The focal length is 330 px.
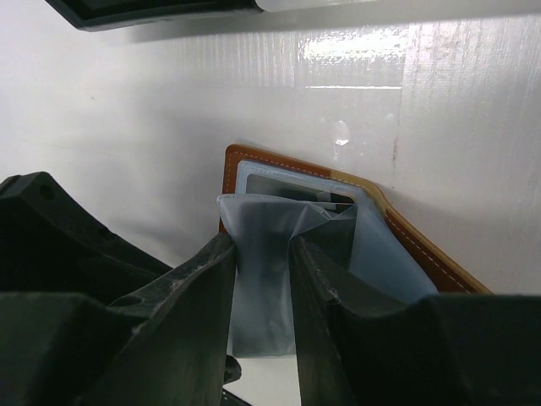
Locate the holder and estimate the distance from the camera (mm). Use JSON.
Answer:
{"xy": [423, 255], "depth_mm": 136}

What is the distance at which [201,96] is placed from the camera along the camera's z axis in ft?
0.606

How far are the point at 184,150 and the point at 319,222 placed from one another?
0.334 feet

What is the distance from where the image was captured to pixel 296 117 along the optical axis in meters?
0.157

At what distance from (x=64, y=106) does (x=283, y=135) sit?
0.204 m

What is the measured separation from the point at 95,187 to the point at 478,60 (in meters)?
0.269

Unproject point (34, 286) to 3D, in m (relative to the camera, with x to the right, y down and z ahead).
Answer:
(-0.104, 0.038, 0.146)

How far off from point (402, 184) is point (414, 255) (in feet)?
0.098

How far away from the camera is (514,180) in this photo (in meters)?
0.117

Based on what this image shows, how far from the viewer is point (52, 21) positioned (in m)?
0.242

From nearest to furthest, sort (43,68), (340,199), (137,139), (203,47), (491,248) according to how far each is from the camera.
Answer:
(491,248), (340,199), (203,47), (137,139), (43,68)

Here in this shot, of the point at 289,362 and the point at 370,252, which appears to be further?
the point at 289,362

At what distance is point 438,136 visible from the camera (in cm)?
12.6

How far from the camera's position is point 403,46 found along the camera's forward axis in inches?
4.92

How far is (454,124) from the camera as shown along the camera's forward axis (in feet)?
0.402

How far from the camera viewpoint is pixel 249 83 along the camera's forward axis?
6.51 inches

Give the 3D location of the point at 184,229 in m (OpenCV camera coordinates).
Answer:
(-0.056, 0.020, 0.223)

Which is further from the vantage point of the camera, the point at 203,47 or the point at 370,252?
the point at 203,47
